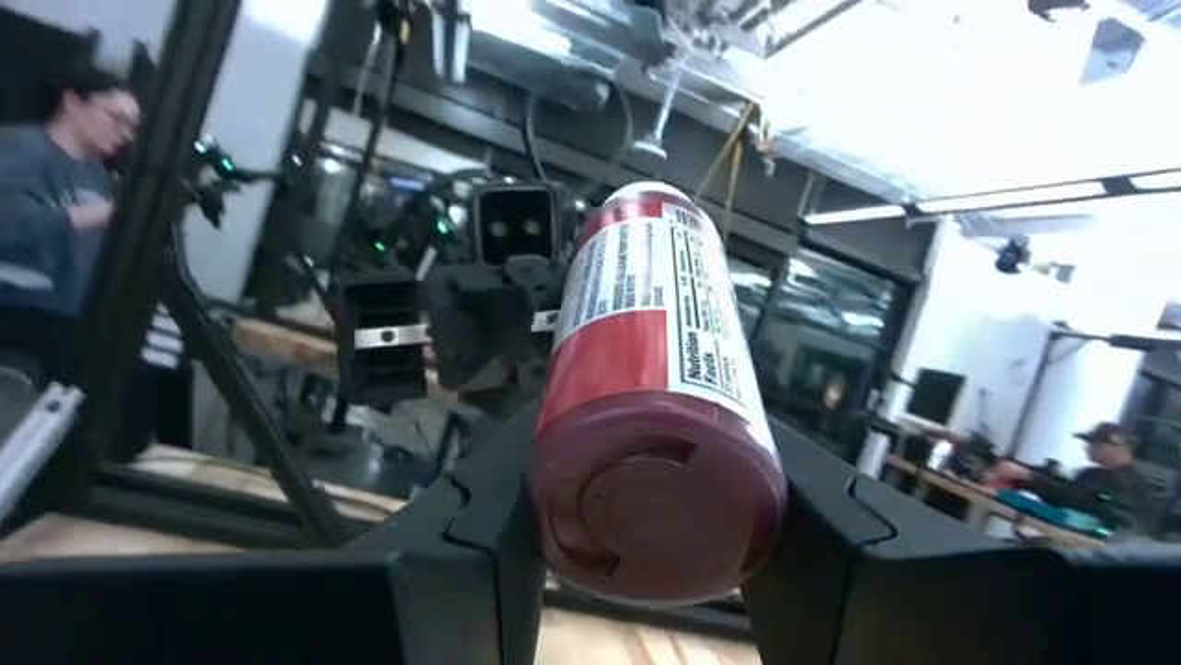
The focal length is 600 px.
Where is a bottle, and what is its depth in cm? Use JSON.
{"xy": [644, 416], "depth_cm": 7.1}
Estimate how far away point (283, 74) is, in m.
3.465
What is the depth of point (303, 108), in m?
3.535
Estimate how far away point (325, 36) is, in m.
3.505
